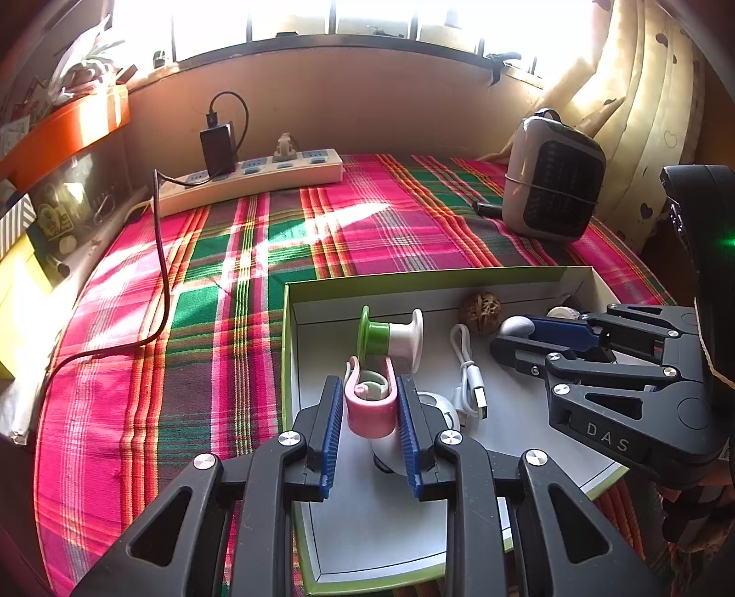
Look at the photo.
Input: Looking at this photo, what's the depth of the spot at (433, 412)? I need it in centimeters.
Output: 9.1 centimeters
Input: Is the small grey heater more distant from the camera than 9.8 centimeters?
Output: Yep
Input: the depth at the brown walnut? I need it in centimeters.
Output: 15.8 centimeters
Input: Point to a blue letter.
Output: Not in view
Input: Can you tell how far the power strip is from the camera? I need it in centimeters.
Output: 29.1 centimeters
